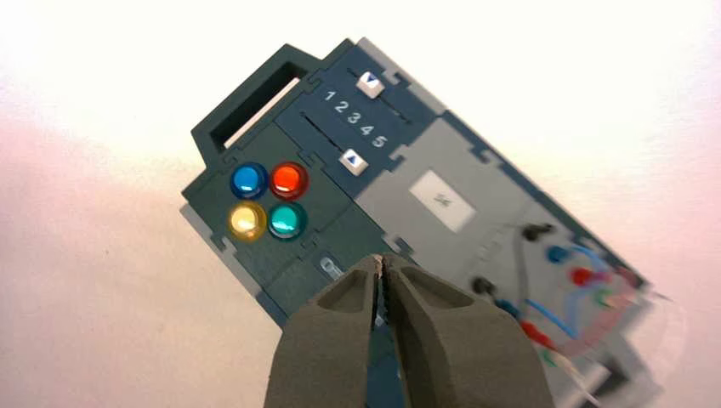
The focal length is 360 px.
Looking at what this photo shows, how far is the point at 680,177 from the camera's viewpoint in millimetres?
357

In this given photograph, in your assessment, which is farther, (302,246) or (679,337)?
(679,337)

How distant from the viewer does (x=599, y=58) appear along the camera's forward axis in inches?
15.26

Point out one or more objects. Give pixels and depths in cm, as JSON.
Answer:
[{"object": "top slider", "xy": [370, 83], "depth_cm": 29.4}, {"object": "bottom slider", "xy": [353, 161], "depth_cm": 28.5}]

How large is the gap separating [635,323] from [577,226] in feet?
0.26

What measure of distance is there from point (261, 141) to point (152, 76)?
22.9 cm

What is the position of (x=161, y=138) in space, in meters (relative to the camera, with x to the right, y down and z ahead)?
(-0.228, -0.074, 0.416)

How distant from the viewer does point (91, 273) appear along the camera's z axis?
39.3 cm

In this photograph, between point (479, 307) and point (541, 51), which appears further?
point (541, 51)

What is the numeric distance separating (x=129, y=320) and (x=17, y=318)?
13.0 centimetres

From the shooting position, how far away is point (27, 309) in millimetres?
392

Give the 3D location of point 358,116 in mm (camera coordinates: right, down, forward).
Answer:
(0, -73, 305)

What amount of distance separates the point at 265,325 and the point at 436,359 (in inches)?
12.51

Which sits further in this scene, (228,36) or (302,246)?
(228,36)

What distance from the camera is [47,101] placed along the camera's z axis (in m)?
0.44

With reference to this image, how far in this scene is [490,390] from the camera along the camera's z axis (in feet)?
0.23

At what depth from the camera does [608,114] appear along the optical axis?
1.231 feet

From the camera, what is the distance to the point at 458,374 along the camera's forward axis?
7.0 centimetres
